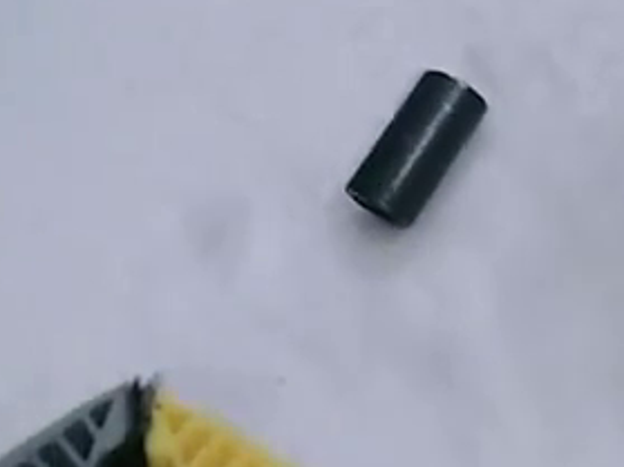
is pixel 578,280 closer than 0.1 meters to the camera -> No
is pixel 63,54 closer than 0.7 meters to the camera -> Yes
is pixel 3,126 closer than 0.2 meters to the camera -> No
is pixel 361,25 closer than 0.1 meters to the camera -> No
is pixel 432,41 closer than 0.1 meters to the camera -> No
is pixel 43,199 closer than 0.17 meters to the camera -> No
